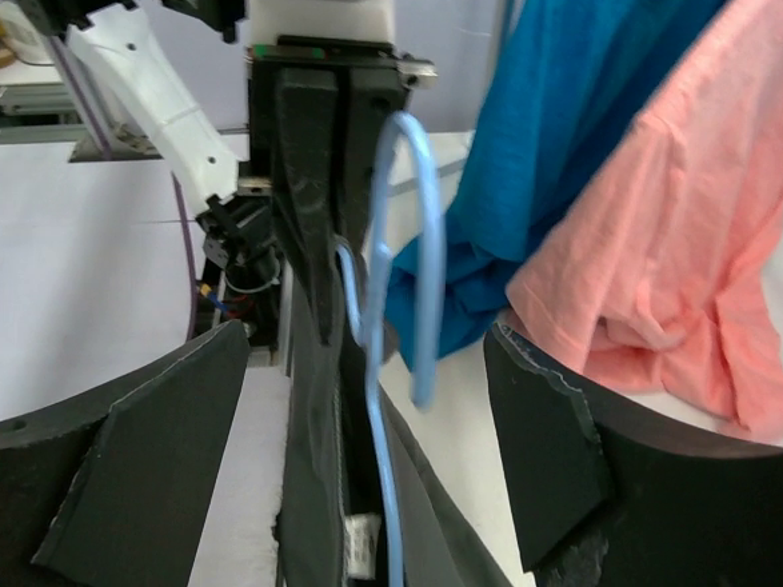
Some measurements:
the blue garment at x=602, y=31 depth value ... 376 millimeters
L/R of the blue garment w.r.t. gripper ... Right
Euclidean distance to the cloth at x=640, y=294 from fingertips ... 364 millimeters
